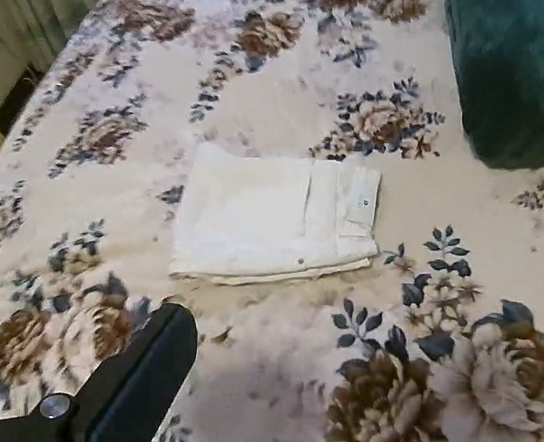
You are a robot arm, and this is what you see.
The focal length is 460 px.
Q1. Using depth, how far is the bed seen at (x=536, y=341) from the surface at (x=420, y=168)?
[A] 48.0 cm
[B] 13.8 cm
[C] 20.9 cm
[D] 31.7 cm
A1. D

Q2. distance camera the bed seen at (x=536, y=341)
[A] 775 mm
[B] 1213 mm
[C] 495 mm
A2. C

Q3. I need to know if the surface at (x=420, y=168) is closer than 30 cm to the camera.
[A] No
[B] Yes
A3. A

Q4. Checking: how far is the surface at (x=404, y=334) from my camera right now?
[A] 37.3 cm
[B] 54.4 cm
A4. B

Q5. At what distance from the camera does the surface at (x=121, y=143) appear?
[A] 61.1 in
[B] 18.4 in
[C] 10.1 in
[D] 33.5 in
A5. D

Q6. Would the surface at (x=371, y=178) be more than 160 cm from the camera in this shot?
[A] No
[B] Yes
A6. A

